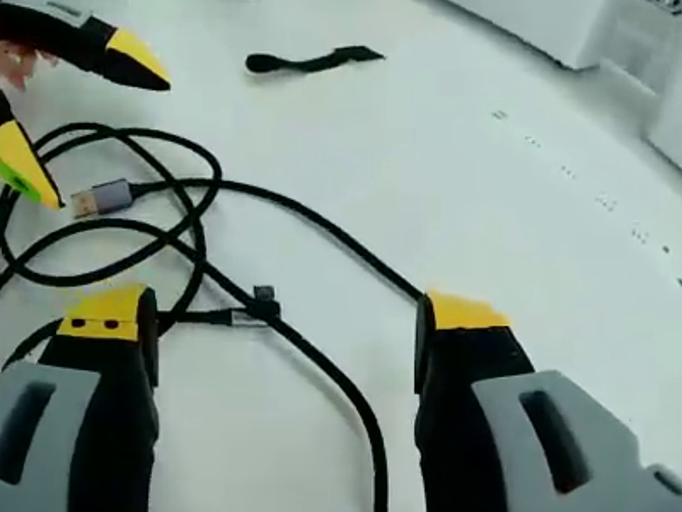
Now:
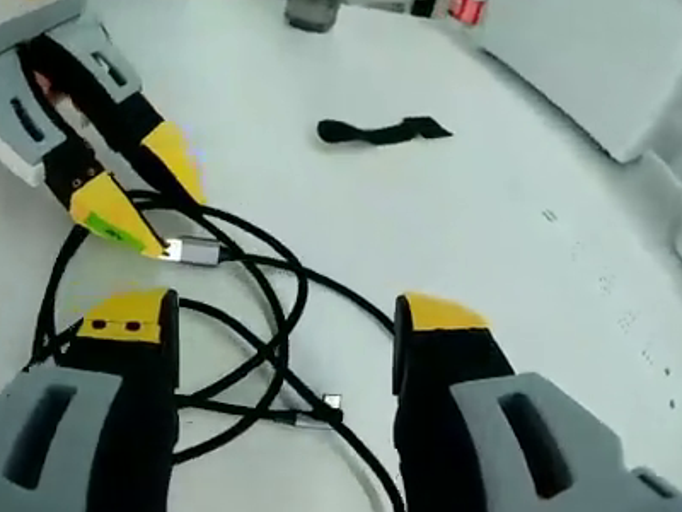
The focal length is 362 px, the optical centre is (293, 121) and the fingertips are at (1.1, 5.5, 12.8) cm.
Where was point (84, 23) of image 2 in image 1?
out of view
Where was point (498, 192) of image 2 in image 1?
[440, 101]
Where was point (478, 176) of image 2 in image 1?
[417, 90]
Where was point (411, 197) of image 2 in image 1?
[345, 111]
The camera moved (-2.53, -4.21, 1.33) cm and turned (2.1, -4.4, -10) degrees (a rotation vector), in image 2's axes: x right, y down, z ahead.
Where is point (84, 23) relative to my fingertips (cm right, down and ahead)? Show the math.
Match in image 1: out of view, so can't triangulate
Depth by eye ≈ 17.3 cm
Right of the camera ≈ -11.7 cm
Down from the camera ≈ -5.5 cm
Offset = (right, down, depth) - fingertips = (-11.7, -5.5, 17.3) - (1.1, 5.5, 12.8) = (-12.8, -11.0, 4.5) cm
If I closed now, would that point be between the fingertips? no
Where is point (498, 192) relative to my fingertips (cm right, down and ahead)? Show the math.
Match in image 1: (440, 101)
Lens distortion: too large to triangulate
Depth by eye ≈ 26.6 cm
Right of the camera ≈ 17.3 cm
Down from the camera ≈ 5.9 cm
Offset = (right, down, depth) - fingertips = (17.3, 5.9, 26.6) - (1.1, 5.5, 12.8) = (16.2, 0.4, 13.8) cm
If I closed now, would that point be between the fingertips? no
